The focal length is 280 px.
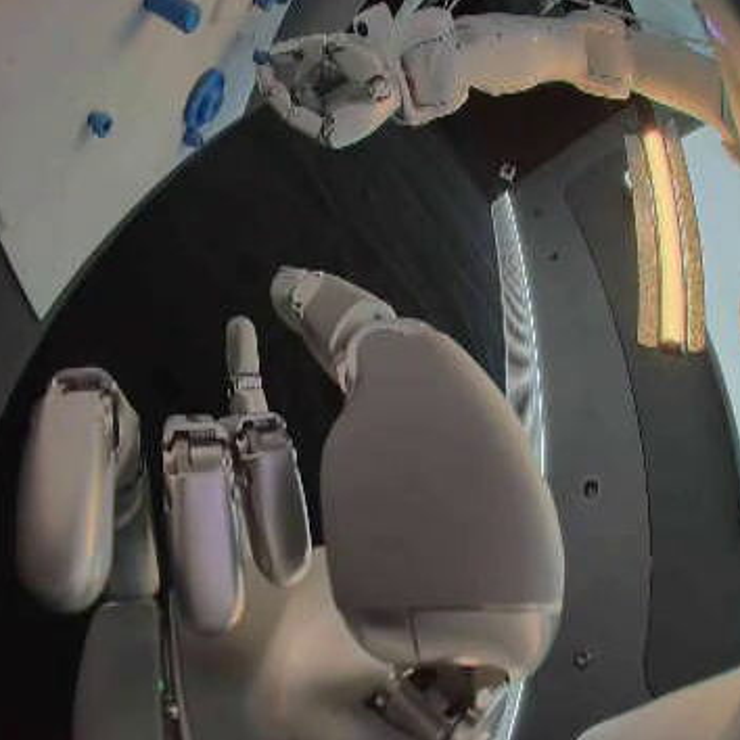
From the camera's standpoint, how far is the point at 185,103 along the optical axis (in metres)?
0.195

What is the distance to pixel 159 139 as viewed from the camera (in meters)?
0.193

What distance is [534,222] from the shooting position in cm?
208.1

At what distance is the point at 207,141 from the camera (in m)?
0.302

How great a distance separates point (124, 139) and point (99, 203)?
5.3 centimetres

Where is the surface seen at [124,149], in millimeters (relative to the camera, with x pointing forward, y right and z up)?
(150, -200, 161)

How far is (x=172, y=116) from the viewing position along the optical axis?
0.618ft

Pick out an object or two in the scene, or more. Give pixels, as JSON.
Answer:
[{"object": "board", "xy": [38, 97]}]

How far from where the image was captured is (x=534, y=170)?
2.223 m

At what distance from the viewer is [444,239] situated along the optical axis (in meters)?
1.508

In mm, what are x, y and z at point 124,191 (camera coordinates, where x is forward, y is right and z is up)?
(182, -231, 149)

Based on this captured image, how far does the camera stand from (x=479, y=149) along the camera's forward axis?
222.9 cm
